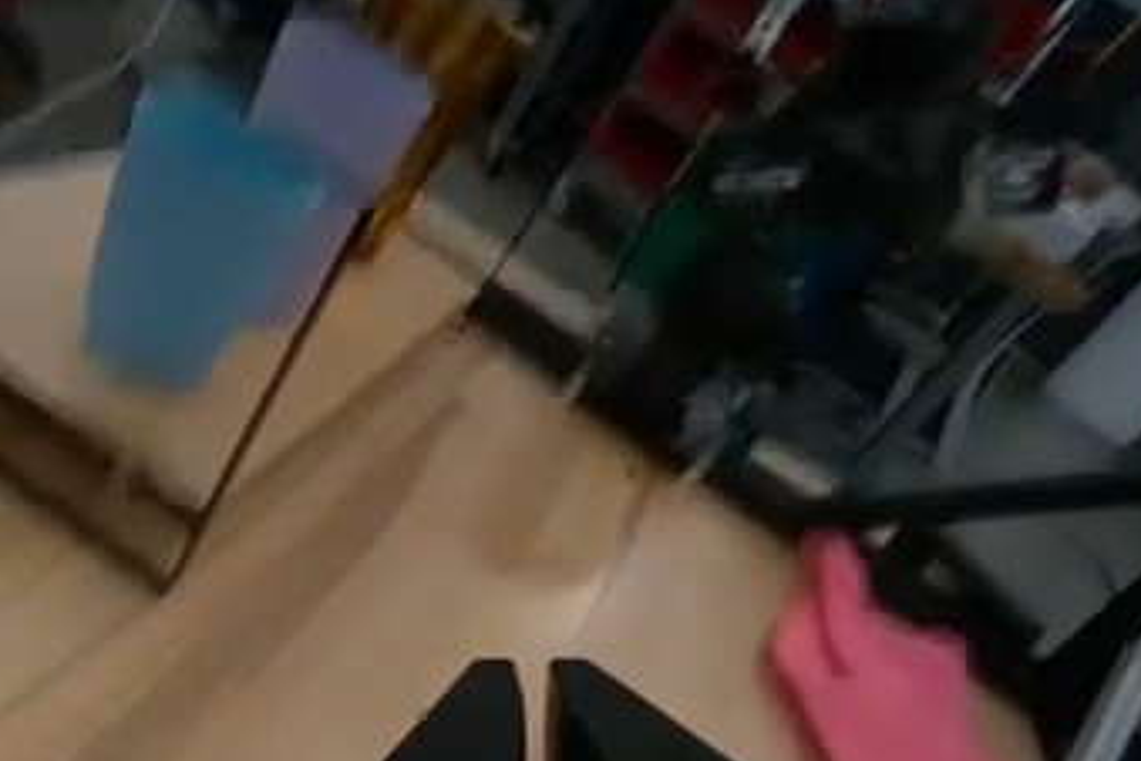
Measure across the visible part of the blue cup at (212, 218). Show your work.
Physical size ≈ 11.3 cm
Edge pixels: (162, 387), (241, 122)
Apparent size = √((241 - 162)² + (387 - 122)²) = 277 px
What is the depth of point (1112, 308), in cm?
464.0
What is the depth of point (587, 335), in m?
0.839
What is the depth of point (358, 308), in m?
0.623
